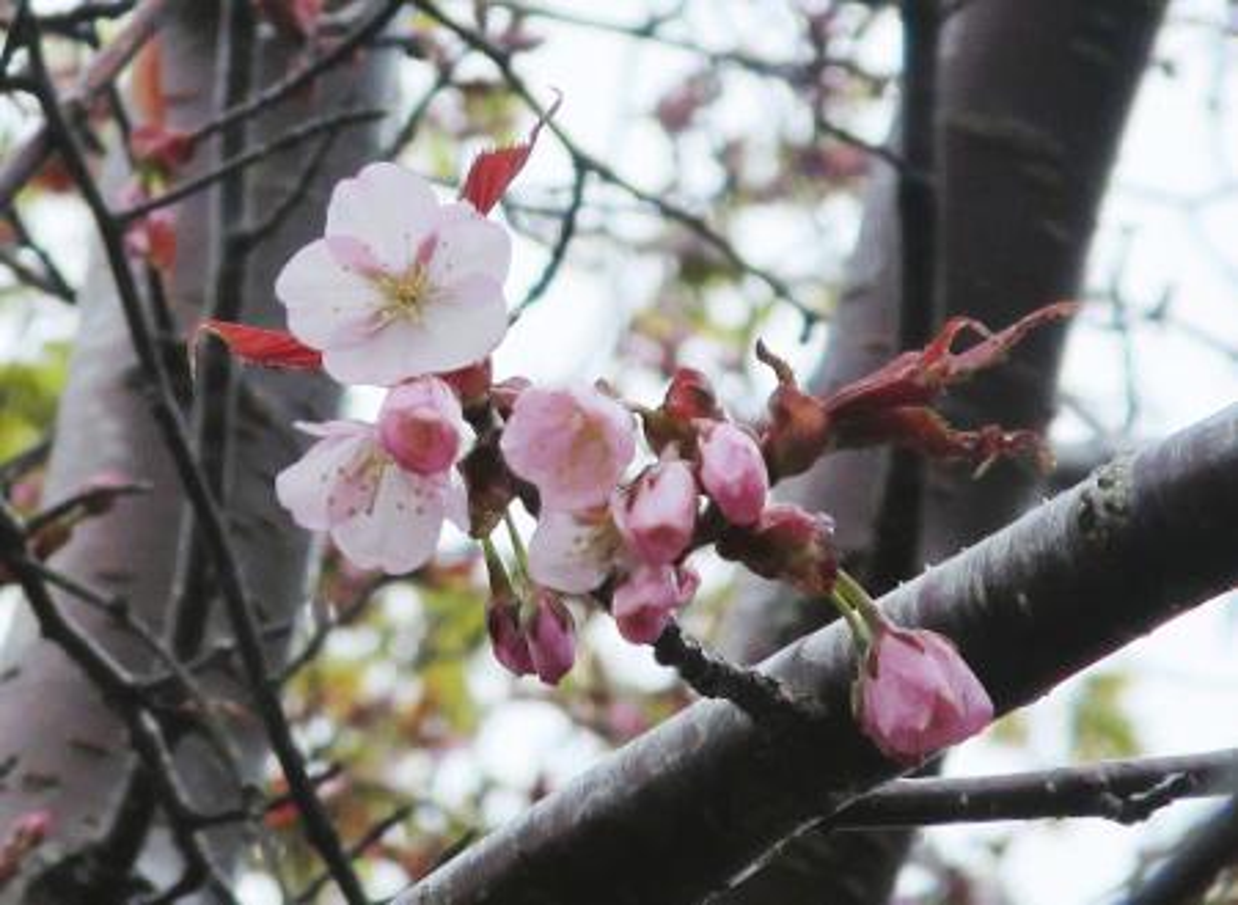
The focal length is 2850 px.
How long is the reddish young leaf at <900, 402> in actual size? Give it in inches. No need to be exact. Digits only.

2

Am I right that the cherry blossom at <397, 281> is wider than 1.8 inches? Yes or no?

No

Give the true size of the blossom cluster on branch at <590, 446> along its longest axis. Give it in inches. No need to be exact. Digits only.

5

